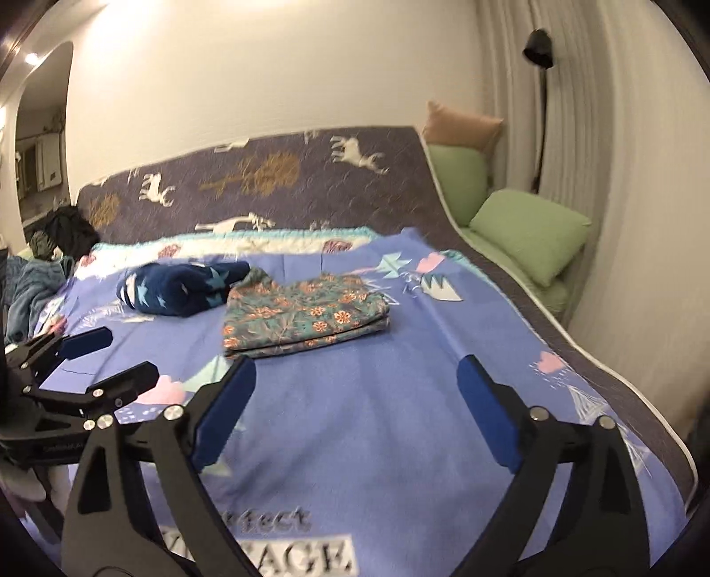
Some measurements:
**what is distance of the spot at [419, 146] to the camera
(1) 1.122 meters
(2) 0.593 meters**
1

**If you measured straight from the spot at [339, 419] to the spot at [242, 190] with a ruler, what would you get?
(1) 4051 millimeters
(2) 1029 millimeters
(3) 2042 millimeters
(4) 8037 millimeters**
2

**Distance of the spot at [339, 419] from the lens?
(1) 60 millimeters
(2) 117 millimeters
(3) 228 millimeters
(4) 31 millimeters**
3

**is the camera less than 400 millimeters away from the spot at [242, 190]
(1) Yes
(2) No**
2

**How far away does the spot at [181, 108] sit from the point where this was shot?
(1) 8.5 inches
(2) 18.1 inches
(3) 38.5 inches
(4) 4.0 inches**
3

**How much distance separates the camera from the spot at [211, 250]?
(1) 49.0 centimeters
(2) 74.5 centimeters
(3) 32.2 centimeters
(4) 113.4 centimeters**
2

